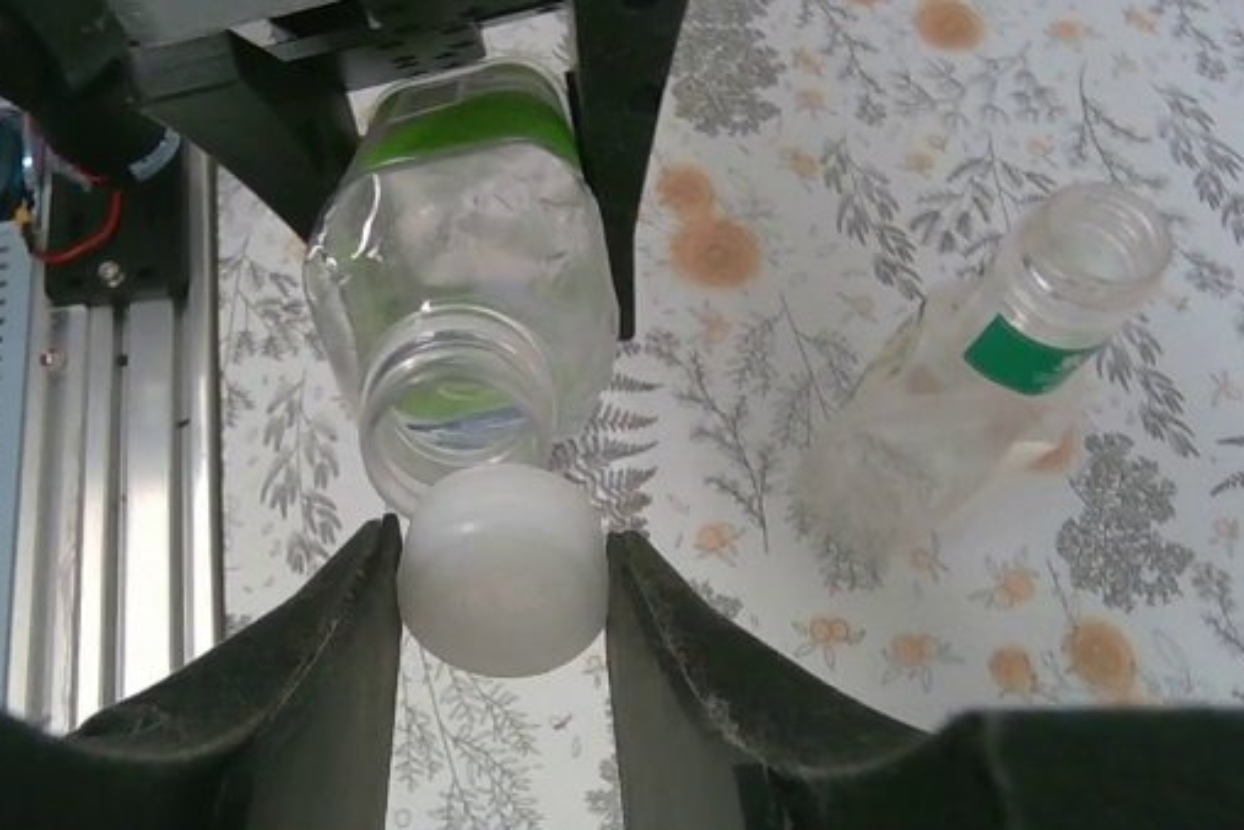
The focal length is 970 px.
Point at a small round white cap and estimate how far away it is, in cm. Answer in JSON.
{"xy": [499, 568], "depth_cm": 13.7}
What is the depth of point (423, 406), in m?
0.153
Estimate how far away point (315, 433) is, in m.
0.456
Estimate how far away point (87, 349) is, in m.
0.477
